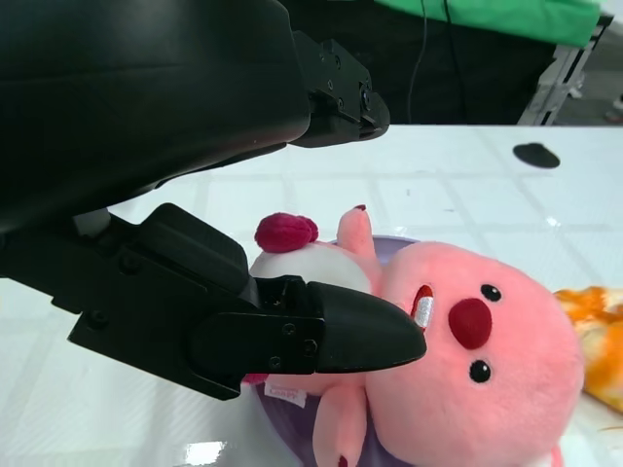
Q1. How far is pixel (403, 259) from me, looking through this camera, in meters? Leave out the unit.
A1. 0.209

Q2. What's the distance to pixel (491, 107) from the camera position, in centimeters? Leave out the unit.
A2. 81.5

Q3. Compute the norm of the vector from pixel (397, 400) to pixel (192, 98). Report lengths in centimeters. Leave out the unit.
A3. 14.6

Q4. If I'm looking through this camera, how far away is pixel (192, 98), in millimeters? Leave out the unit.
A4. 65

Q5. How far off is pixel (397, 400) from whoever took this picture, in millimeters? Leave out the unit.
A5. 162

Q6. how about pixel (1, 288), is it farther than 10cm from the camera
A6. Yes.

